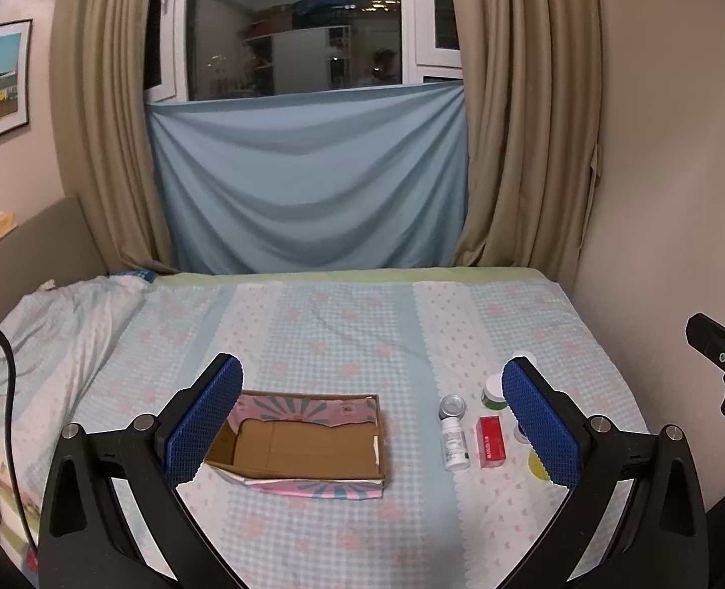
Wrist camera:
(1) Next, the distance between the spot at (x=582, y=70) and the spot at (x=337, y=428). (in m) Digits only.
Solution: 1.247
(2) How far is the open cardboard box from me, looking through this camera? (in m) Digits only.
Solution: 0.550
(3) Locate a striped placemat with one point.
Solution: no striped placemat in this image
(4) How do the spot at (x=312, y=479) and the bottle at (x=455, y=441) compare, which is closer to the camera?
Solution: spot at (x=312, y=479)
